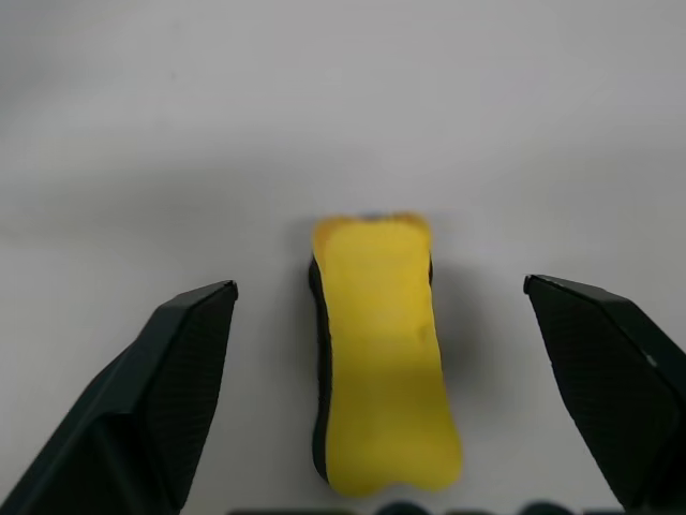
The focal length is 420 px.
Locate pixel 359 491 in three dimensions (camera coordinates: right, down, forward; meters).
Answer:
(0.006, 0.058, 0.103)

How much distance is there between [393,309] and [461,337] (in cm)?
2.6

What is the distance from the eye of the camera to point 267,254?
0.448 ft

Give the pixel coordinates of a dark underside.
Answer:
(324,370)

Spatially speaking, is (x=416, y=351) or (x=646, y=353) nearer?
(x=646, y=353)

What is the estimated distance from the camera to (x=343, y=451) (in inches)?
4.08

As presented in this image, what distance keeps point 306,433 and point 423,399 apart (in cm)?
3.5

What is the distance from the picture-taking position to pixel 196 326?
0.08 metres

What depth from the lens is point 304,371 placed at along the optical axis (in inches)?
4.86

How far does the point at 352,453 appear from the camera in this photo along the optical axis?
0.10 meters

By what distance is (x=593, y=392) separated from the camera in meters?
0.08

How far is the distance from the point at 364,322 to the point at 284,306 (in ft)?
0.09

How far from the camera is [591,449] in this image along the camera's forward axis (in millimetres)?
79

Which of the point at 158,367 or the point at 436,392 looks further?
the point at 436,392

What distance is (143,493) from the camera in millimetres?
63

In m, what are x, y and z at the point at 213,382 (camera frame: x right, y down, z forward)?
(-0.025, 0.025, 0.085)
